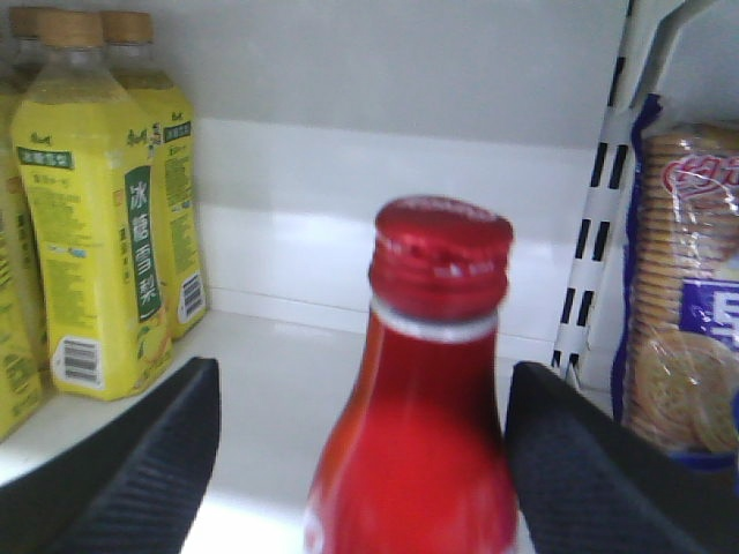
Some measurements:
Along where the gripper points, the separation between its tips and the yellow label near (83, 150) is 18.8 centimetres.
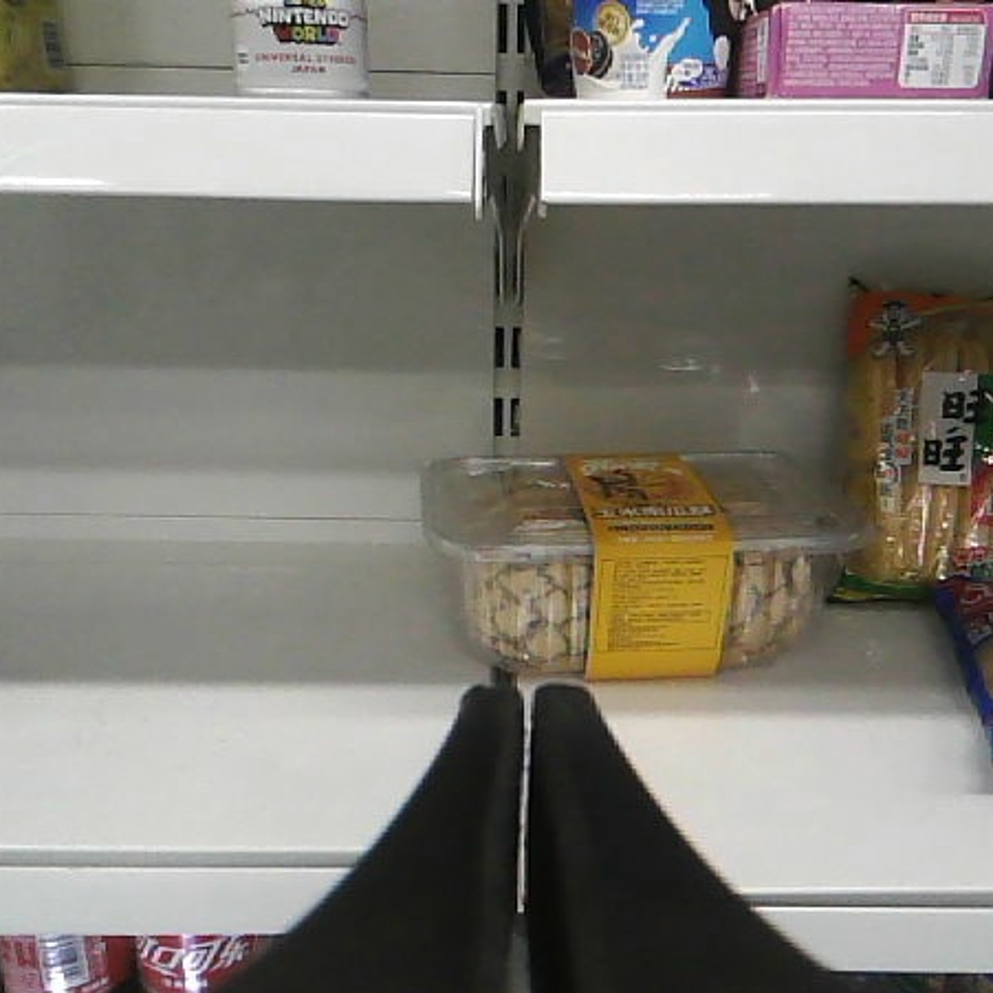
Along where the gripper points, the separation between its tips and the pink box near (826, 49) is 34.3 centimetres.
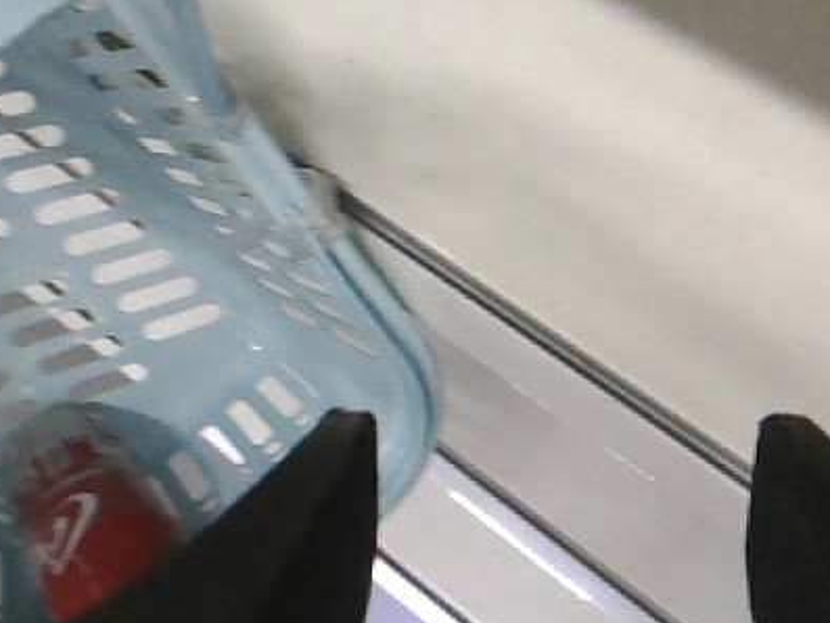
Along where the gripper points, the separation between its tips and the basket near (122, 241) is 28.0 centimetres.
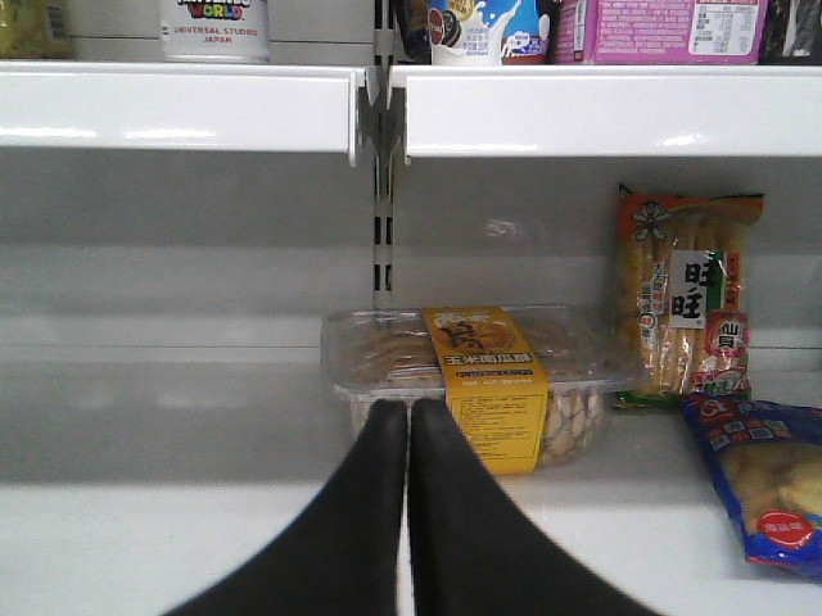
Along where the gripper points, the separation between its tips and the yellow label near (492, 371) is 29.7 centimetres.
